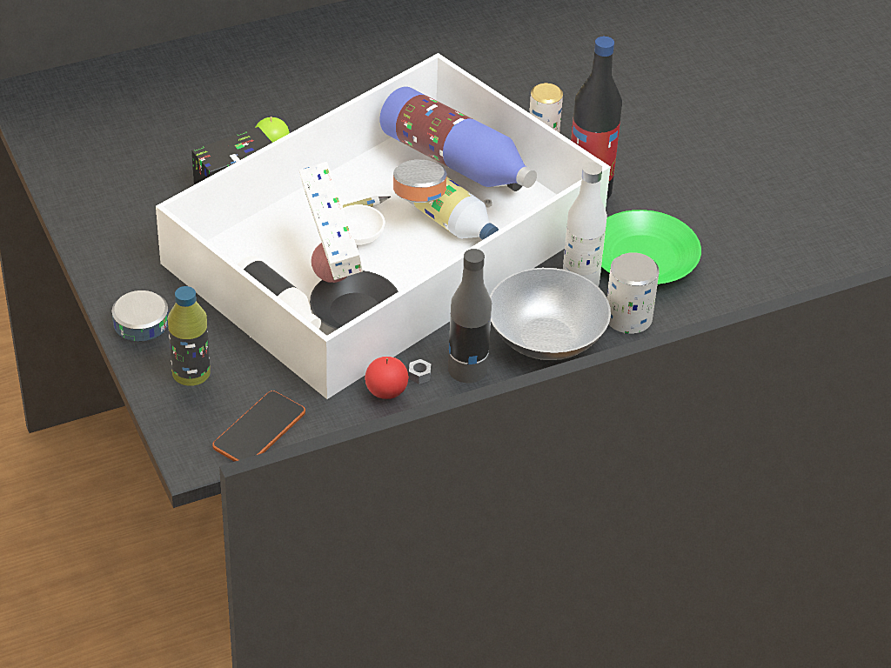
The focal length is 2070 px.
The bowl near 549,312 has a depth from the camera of 10.6 feet.
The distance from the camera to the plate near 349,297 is 10.6 feet.
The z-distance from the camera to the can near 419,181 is 10.7 feet.
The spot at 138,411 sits 10.0 feet from the camera.
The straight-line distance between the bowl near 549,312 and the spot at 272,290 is 1.4 feet.
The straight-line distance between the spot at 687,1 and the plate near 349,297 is 3.4 feet.
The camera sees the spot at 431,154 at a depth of 11.0 feet.
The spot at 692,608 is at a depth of 10.4 feet.
